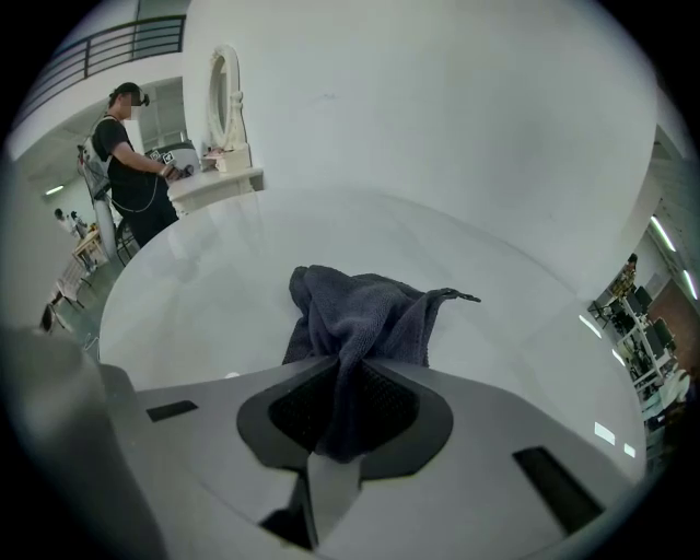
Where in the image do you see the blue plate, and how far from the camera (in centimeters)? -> I don't see any blue plate in this image.
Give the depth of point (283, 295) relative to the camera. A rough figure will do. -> ~16 cm
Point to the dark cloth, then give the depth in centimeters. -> (361, 317), 11 cm
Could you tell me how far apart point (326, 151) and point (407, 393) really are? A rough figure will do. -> ~59 cm
